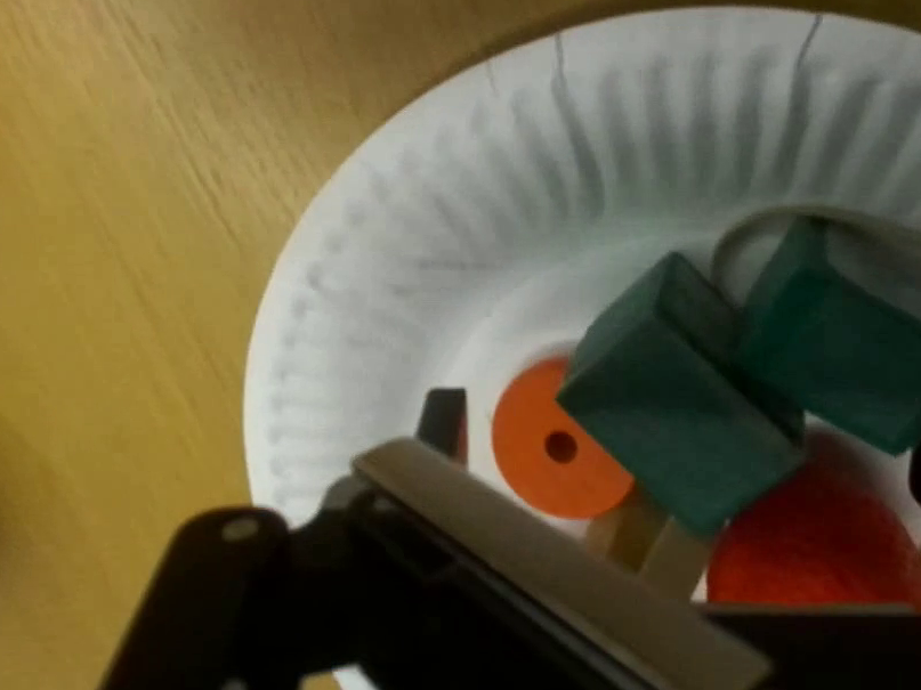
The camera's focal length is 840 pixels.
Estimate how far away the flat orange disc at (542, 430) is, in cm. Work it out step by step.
Real span ≈ 3.8 cm
Edge pixels: (514, 378), (589, 519)
Span in pixels = √((589 − 514)² + (519 − 378)²) = 160 px
Depth = focal length × real span / span in pixels = 840 × 3.8 / 160 = 19.9 cm
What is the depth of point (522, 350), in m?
0.20
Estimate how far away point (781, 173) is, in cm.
16.4
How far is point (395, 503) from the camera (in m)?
0.11
